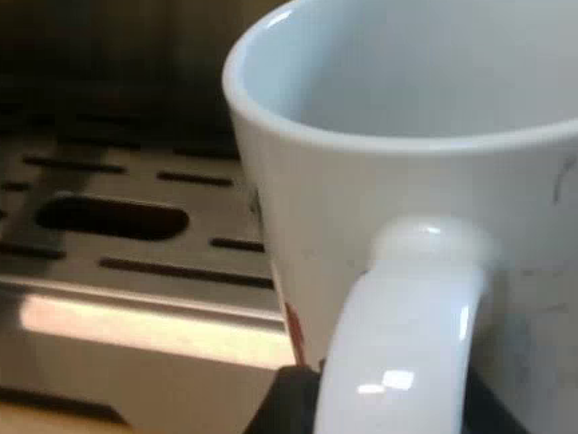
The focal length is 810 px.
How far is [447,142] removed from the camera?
101 millimetres

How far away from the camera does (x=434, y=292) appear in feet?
0.31

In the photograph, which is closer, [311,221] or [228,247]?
[311,221]

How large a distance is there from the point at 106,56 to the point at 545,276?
26.7cm

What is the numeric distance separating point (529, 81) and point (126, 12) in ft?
0.68

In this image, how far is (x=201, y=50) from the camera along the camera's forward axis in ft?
1.07

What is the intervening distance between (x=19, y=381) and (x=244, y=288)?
0.271ft

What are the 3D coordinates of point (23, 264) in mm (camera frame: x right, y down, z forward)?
(-87, 16, 279)

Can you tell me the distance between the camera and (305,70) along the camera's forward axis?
0.16m

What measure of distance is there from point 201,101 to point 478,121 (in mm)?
193

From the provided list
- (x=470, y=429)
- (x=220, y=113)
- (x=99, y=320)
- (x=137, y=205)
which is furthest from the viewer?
(x=220, y=113)

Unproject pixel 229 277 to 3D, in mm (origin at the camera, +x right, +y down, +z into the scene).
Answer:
(-19, 20, 266)

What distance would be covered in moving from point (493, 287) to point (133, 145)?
237 millimetres

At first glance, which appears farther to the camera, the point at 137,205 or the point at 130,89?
the point at 130,89

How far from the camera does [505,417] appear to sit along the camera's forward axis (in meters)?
0.09

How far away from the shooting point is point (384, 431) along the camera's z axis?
83 mm

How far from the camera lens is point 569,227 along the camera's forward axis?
105mm

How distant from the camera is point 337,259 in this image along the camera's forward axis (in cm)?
11.7

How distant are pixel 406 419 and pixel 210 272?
0.19 meters

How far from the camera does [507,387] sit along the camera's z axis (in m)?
0.12

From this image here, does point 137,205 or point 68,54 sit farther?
point 68,54

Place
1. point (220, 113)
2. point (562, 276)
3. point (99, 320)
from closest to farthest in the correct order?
point (562, 276) → point (99, 320) → point (220, 113)

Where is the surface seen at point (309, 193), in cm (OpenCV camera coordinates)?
(0.3, -0.3, 11.4)
